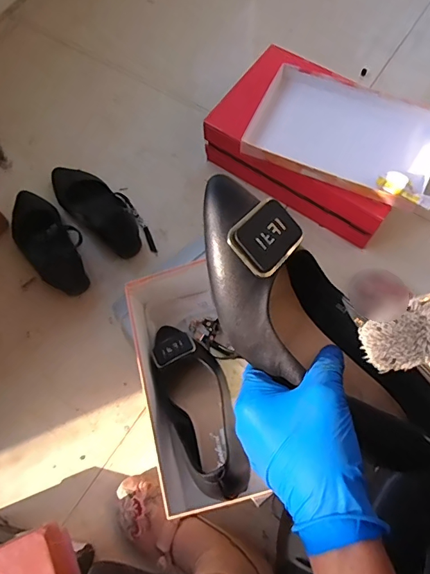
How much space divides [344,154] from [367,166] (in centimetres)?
4.2

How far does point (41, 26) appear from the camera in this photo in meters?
0.98

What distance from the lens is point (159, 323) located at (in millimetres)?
620

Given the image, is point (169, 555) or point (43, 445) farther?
point (43, 445)

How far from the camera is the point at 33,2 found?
100.2 cm

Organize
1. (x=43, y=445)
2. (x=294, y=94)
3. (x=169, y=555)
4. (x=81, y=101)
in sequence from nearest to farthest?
(x=169, y=555)
(x=43, y=445)
(x=294, y=94)
(x=81, y=101)

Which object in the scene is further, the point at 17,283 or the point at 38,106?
the point at 38,106

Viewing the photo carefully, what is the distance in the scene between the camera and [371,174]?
0.72 m

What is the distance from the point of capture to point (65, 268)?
0.73 meters

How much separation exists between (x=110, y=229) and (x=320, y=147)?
14.84 inches

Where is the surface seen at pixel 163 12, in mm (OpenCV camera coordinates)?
(-115, -611, 973)

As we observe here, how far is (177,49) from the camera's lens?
0.94m

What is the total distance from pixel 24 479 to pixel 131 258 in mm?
382

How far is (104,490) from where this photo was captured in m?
0.64

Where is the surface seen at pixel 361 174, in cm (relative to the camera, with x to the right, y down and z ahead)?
(24.4, -18.7, 72.6)

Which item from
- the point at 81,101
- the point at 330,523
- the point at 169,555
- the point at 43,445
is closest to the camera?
the point at 330,523

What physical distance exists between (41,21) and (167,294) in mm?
767

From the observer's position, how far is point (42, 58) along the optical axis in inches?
37.44

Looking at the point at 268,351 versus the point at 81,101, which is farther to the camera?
the point at 81,101

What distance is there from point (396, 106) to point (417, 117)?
37 mm

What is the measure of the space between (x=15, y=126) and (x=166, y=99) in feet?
1.02

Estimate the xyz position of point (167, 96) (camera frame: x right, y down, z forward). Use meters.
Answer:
(-0.098, -0.395, 0.906)

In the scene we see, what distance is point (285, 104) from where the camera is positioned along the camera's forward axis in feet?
2.43
